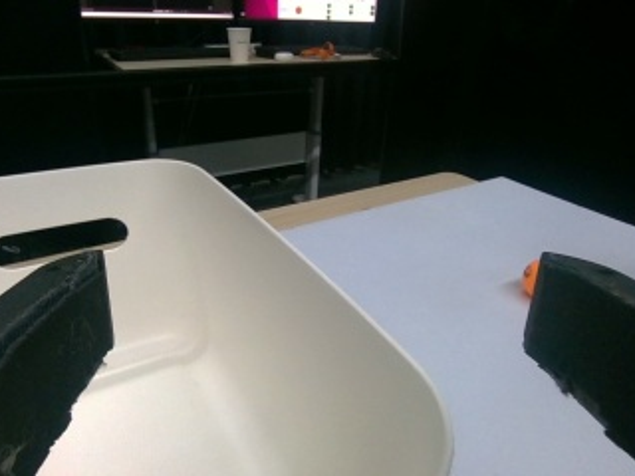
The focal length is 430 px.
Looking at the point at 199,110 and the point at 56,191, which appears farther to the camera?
the point at 199,110

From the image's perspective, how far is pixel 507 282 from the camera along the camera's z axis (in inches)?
18.33

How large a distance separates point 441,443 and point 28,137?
5.326 ft

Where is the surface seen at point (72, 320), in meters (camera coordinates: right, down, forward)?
(-0.042, 0.014, 0.070)

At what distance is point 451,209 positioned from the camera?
628 millimetres

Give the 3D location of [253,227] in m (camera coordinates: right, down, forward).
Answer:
(-0.034, -0.006, 0.219)

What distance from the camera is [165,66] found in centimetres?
133.6

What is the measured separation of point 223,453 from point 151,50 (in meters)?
1.638

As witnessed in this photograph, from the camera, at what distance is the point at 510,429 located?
0.301 metres

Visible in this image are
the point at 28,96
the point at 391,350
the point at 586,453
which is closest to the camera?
the point at 391,350

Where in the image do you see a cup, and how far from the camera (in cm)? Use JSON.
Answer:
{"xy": [239, 42], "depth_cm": 148.0}

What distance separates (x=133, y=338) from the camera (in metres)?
0.324

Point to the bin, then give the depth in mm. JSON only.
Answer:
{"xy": [185, 328], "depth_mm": 336}

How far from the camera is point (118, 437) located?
26.3 centimetres

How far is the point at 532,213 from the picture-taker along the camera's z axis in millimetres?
626

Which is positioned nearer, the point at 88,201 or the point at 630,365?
the point at 630,365

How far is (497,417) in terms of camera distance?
30.9 cm

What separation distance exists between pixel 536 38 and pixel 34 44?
1562 millimetres

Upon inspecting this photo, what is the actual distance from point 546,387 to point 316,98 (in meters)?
1.793

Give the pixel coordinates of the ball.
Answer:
(530, 278)
